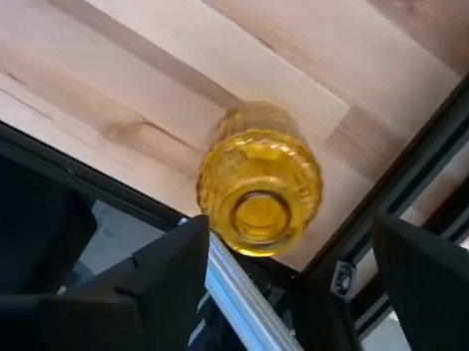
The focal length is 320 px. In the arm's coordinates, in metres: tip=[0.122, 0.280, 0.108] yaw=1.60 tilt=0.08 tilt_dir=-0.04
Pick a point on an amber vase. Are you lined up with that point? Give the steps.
Amber vase: at (258, 179)
Where the gripper would land: (287, 193)
Offset right in the picture ≈ -0.012 m
Offset up in the picture ≈ 0.006 m
Picture right, in the arm's axes = (cos(yaw), sin(yaw)) = (cos(1.60), sin(1.60)) = (-0.029, 1.000)
Picture up, in the arm's axes = (-sin(yaw), cos(yaw)) = (-1.000, -0.029)
Move = offset right * picture right + offset up * picture up = -0.012 * (-0.029, 1.000) + 0.006 * (-1.000, -0.029) = (-0.006, -0.012) m
Target = tip + move = (0.122, 0.280) + (-0.006, -0.012) = (0.116, 0.268) m
Distance to move = sqrt((-0.006)^2 + (-0.012)^2) = 0.013 m
Lined up (within 0.02 m)? 0.013 < 0.02, so yes
